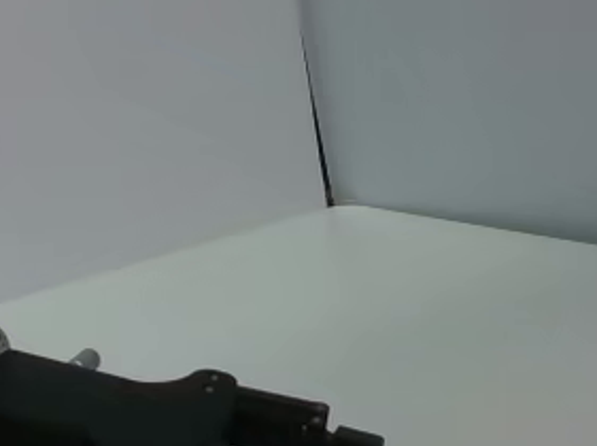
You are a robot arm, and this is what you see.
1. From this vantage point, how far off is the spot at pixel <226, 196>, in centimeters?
It's 98.5 cm away.
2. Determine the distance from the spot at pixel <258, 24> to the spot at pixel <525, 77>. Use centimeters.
approx 24.1 cm
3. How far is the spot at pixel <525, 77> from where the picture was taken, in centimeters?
It's 82.3 cm away.
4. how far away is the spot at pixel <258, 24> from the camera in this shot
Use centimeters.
Roughly 97.9 cm from the viewpoint.
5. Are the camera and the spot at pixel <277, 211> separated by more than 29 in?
Yes
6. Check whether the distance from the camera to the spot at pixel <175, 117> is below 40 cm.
No
